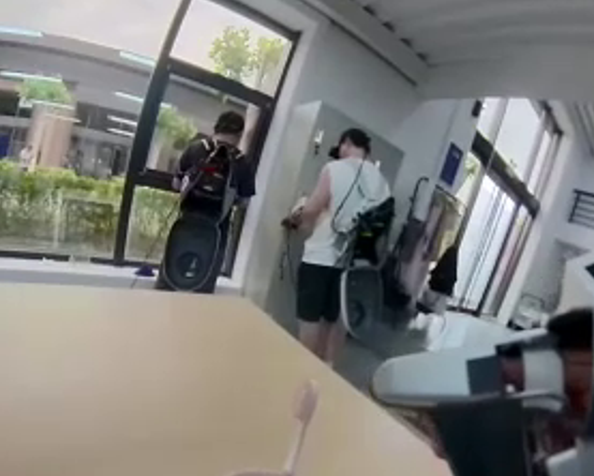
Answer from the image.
farthest of the spot at pixel (108, 423) and the spot at pixel (206, 91): spot at pixel (206, 91)
the spot at pixel (101, 449) depth (from camera) (m): 0.27
the spot at pixel (305, 138) distance from lens (m): 2.22
the spot at pixel (487, 69) depth estimate (m): 2.42
